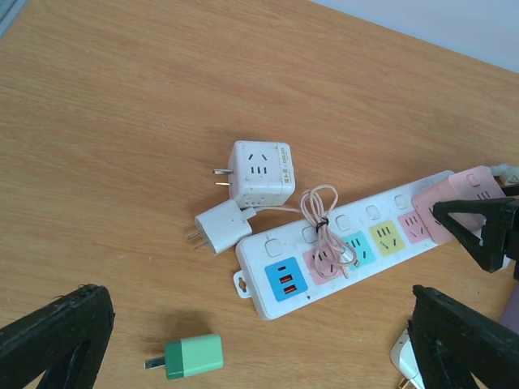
Turn the image upside down: which of the white power strip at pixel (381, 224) or the metal prong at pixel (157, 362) would now appear lower?
Answer: the white power strip
Is it wrong to say that the white power strip sits right of the metal prong from the camera's point of view?
Answer: no
If the metal prong tows the white power strip behind it, which way is the pair heading in the image, left or right?
Answer: left
